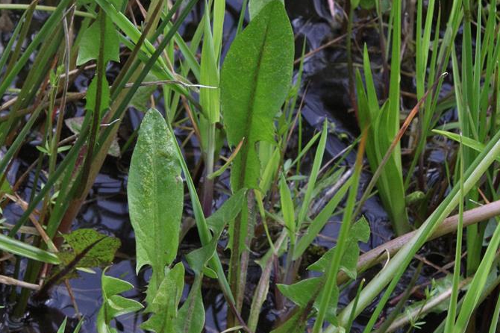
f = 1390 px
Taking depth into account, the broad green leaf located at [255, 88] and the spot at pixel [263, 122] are 1.1 centimetres apart.
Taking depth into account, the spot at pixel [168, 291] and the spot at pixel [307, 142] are 14.0 centimetres apart.
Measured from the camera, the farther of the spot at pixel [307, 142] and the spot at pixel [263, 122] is the spot at pixel [307, 142].
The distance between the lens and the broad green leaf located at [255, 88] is 40.3 centimetres.
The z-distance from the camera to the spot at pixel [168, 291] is 37.4 centimetres.
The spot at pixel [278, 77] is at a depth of 40.1 centimetres.
